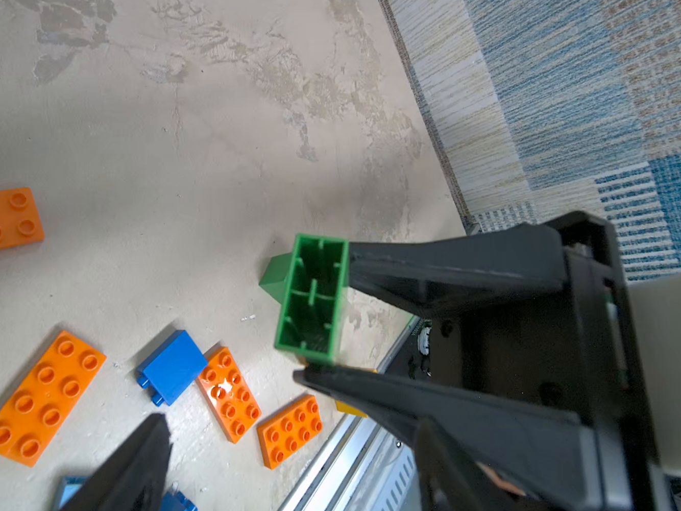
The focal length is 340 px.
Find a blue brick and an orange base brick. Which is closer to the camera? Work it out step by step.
Blue brick: at (175, 363), depth ≈ 24.1 cm
Orange base brick: at (223, 386), depth ≈ 26.8 cm
Depths: 24.1 < 26.8
Closer: blue brick
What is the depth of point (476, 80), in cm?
57.8
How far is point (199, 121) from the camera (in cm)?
30.8
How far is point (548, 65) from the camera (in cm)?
51.2
